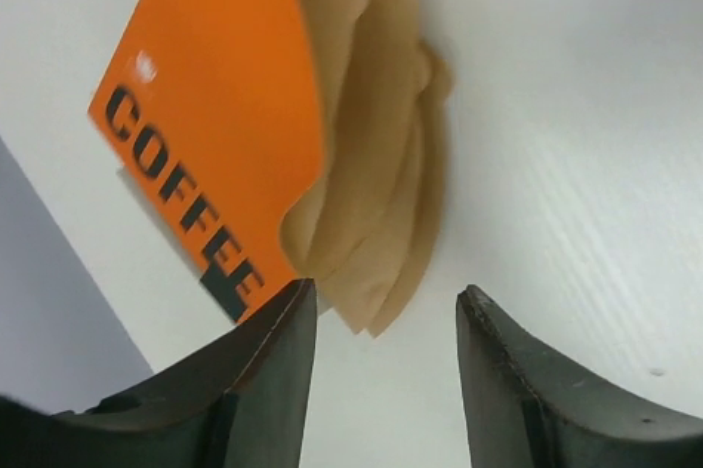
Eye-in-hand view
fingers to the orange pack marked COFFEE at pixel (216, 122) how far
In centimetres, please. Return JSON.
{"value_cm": 9.4}
